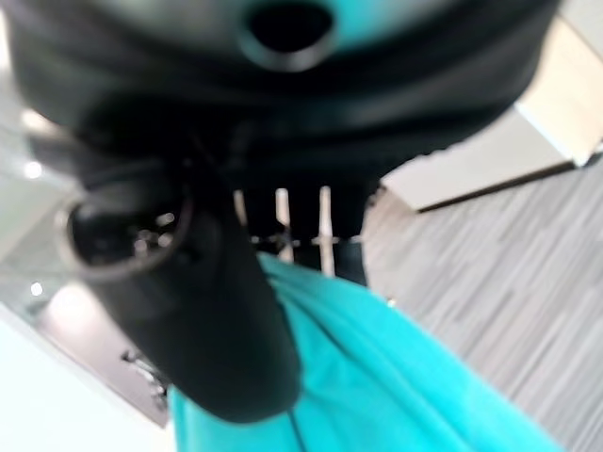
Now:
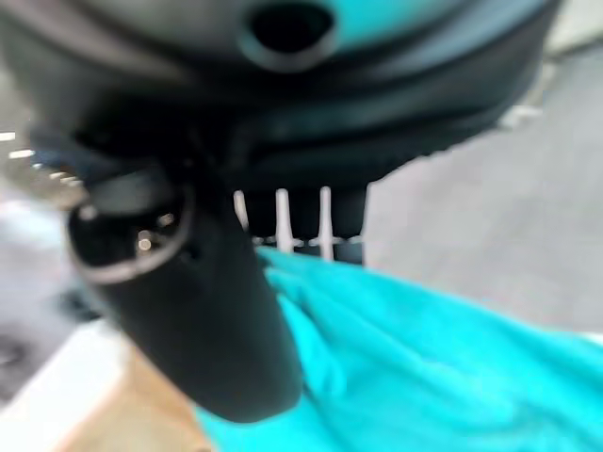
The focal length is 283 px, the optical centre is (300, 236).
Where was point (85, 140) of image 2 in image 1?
on the gripper
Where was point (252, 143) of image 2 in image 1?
on the gripper
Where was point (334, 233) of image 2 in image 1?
moved
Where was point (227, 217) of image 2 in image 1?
on the gripper
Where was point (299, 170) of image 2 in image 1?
on the gripper
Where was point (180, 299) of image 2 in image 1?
on the gripper
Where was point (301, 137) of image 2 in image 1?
on the gripper
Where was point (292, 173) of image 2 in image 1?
on the gripper
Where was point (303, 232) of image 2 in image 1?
moved
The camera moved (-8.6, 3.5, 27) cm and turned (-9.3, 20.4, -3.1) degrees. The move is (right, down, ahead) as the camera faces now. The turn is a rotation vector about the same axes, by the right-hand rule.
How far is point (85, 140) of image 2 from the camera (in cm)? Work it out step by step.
Match in image 1: it moves with the camera, so can't triangulate
Estimated depth ~ 6.1 cm
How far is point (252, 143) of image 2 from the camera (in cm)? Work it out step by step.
Match in image 1: it moves with the camera, so can't triangulate
Estimated depth ~ 6.5 cm
